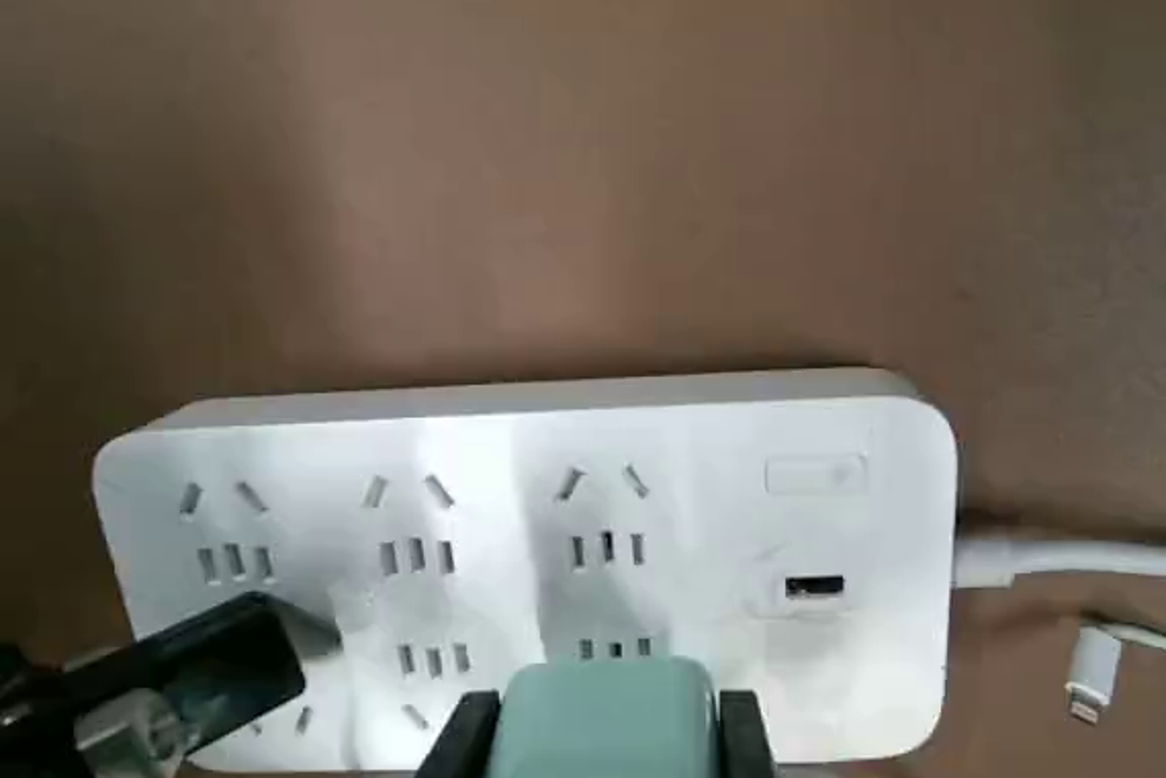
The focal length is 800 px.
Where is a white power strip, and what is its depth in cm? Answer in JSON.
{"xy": [751, 525], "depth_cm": 16.5}
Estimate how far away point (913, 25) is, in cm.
16.3
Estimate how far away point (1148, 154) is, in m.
0.169
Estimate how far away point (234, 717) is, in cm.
16.1
